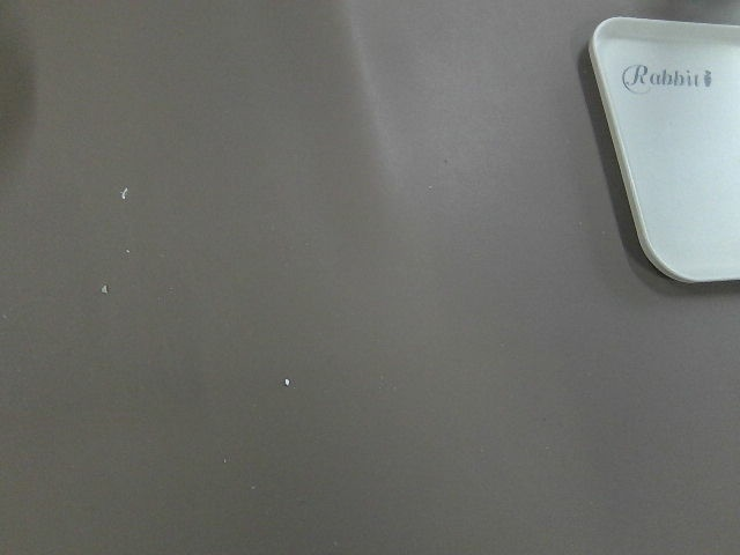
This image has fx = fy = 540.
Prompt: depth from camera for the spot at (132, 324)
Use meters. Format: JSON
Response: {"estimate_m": 0.296}

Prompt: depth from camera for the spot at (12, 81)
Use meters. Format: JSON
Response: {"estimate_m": 0.325}

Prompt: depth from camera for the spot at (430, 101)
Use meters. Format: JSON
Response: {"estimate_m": 0.380}

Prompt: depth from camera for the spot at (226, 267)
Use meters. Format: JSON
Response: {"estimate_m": 0.316}

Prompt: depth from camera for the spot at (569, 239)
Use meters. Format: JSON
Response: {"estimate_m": 0.368}

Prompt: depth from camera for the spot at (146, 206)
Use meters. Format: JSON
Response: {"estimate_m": 0.318}

